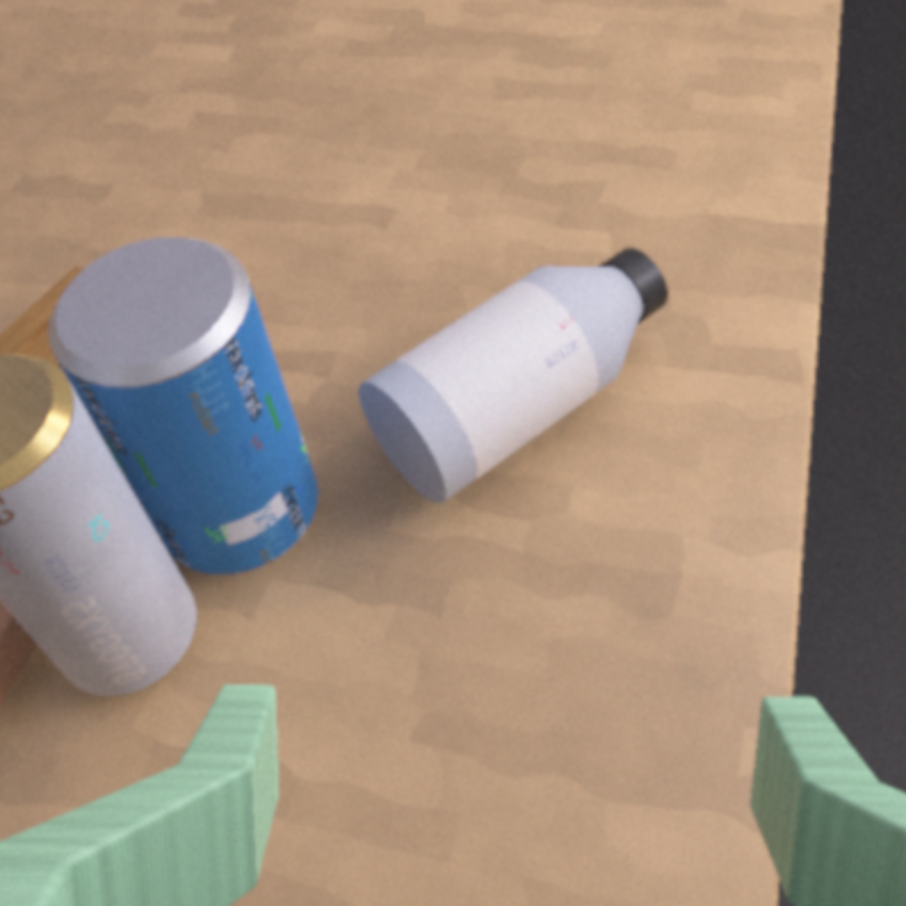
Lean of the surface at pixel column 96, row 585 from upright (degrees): 0
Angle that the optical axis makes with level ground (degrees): 53
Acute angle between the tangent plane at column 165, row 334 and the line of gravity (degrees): 90
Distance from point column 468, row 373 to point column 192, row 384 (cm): 10.9
